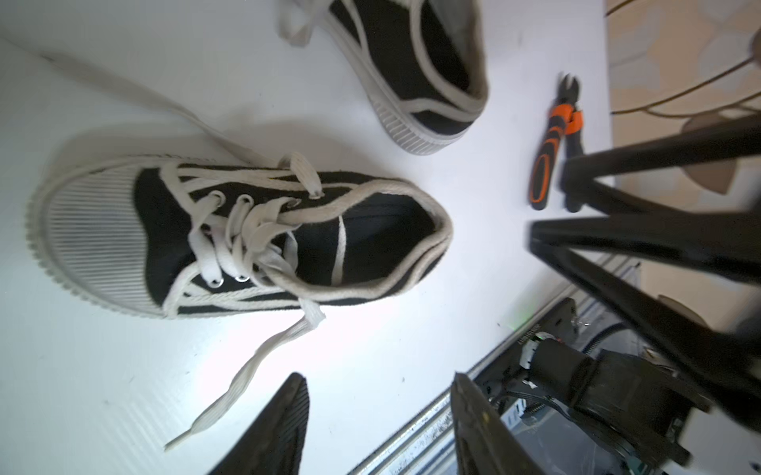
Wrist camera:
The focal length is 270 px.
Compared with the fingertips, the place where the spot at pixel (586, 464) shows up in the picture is lower.
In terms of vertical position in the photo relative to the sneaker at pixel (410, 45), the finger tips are further down.
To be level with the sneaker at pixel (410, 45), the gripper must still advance 120 mm.
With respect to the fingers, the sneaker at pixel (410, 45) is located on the right.
